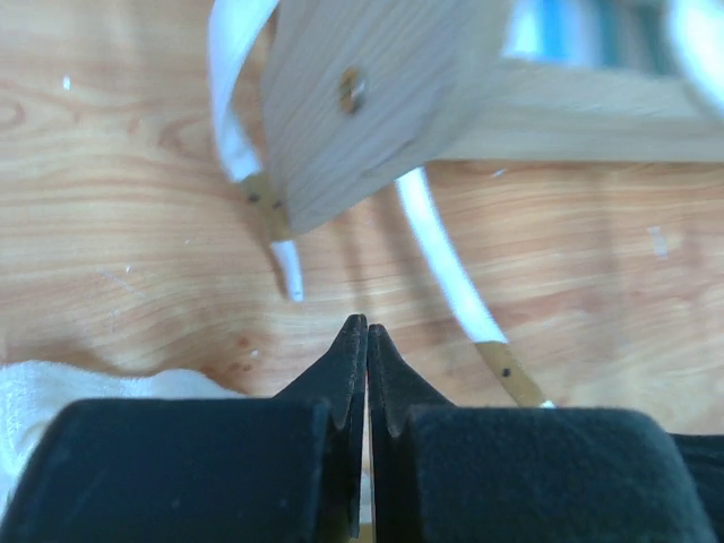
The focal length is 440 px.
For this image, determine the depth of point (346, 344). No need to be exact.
0.12 m
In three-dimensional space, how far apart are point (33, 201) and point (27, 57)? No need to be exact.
0.06 m
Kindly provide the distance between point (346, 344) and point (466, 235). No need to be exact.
0.16 m
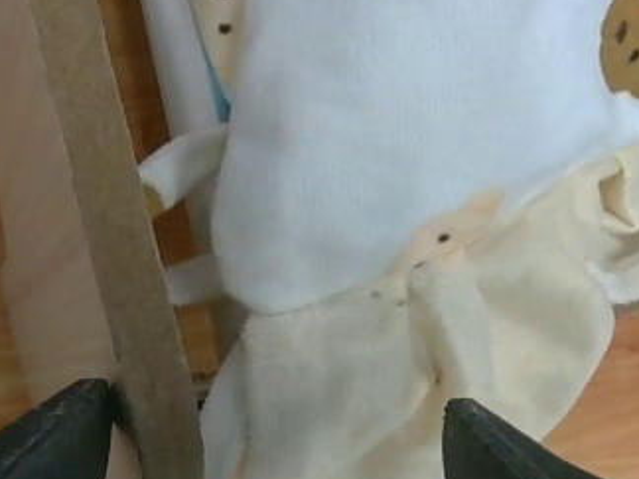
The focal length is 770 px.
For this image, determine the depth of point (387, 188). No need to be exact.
0.17 m
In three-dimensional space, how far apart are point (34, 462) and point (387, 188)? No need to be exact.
0.10 m
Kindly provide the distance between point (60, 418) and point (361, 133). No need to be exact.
0.09 m
